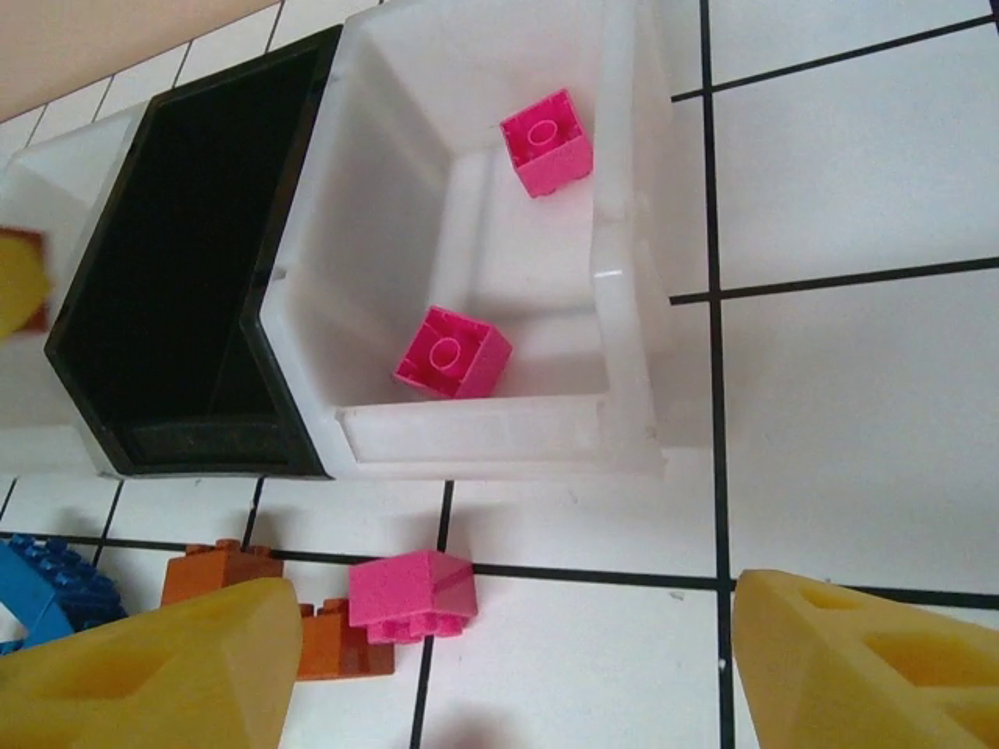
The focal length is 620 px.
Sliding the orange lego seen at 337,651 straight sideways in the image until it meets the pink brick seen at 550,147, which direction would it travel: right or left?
right
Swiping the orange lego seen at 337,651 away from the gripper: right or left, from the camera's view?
left
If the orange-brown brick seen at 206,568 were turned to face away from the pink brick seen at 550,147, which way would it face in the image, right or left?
left
